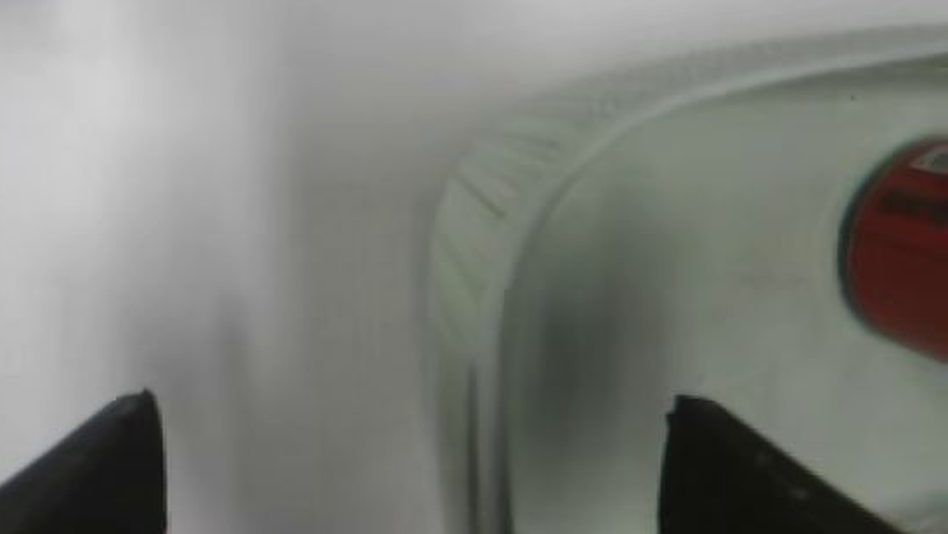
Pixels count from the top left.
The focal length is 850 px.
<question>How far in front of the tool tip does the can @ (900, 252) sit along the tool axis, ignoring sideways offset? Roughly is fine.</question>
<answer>7 centimeters</answer>
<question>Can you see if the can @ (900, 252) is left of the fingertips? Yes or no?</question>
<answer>no</answer>
